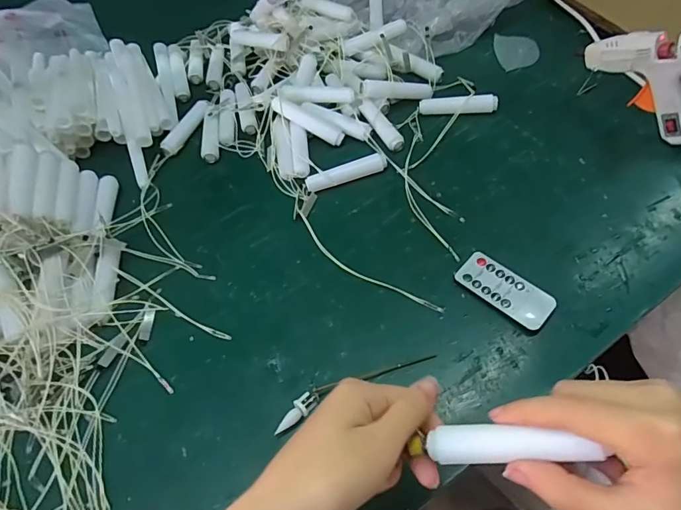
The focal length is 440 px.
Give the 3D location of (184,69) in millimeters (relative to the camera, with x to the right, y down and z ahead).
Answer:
(-213, -256, 620)

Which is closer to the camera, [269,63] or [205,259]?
[205,259]

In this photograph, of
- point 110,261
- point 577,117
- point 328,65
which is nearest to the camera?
point 110,261

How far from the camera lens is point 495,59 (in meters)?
0.57

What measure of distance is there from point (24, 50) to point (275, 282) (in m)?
0.54

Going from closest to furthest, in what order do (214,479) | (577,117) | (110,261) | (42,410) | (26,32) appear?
1. (214,479)
2. (42,410)
3. (110,261)
4. (577,117)
5. (26,32)

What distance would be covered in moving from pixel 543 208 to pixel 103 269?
1.443 feet

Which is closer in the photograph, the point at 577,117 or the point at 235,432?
the point at 235,432

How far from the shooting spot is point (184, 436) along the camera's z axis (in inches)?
14.05

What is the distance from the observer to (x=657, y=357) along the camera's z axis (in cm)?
58.2

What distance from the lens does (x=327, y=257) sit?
0.43 metres

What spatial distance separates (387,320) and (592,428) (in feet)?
0.68

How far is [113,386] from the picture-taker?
389 millimetres

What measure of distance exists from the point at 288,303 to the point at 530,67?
436 mm

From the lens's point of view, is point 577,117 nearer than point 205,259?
No

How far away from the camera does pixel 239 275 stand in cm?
43.6

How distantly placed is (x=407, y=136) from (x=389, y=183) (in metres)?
0.08

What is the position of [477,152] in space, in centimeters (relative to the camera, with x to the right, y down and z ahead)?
(15.4, -11.5, 48.2)

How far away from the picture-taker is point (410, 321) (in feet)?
1.24

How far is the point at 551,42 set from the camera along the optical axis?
22.73 inches

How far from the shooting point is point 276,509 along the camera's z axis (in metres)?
0.21

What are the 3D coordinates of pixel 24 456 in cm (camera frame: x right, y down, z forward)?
(-24.5, 15.8, 35.9)

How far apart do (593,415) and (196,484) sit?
0.28 meters
